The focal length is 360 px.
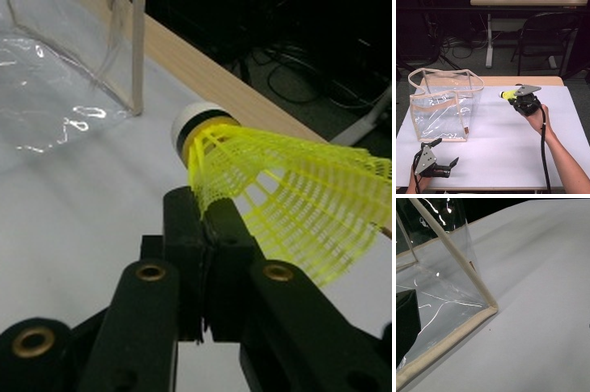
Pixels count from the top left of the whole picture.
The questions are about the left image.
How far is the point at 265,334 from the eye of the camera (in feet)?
0.214

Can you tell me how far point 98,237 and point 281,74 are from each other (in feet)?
5.169

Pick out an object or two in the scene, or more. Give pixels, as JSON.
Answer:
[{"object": "yellow shuttlecock", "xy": [275, 185]}]

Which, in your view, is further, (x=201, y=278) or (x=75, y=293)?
(x=75, y=293)

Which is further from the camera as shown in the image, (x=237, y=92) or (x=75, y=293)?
(x=237, y=92)

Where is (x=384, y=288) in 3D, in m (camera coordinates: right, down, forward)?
(0.142, 0.070, 0.283)

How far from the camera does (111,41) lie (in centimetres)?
41.2

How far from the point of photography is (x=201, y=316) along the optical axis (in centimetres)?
8.3

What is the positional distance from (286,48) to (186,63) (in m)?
1.538

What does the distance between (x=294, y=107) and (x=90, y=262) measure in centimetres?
142.4

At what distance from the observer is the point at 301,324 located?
0.059 meters

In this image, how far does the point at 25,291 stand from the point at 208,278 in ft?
0.593

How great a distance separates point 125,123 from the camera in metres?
0.331

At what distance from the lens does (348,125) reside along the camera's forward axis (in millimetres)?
1514

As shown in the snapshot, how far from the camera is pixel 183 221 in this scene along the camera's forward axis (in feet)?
0.283

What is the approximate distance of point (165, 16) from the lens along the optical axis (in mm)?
1546

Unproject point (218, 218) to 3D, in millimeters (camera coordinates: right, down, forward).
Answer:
(5, 5, 89)

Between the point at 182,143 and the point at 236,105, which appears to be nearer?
the point at 182,143
